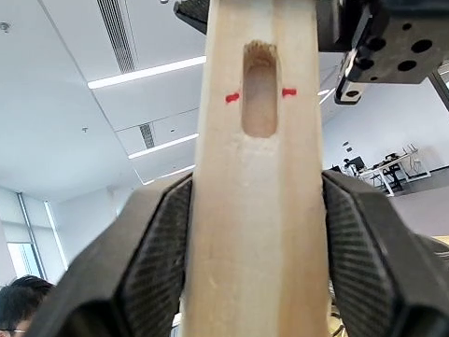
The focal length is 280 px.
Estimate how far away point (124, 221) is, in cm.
6.5
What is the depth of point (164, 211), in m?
0.07
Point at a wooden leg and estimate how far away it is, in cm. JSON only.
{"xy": [258, 180], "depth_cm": 8.5}
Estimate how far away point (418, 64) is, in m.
0.11
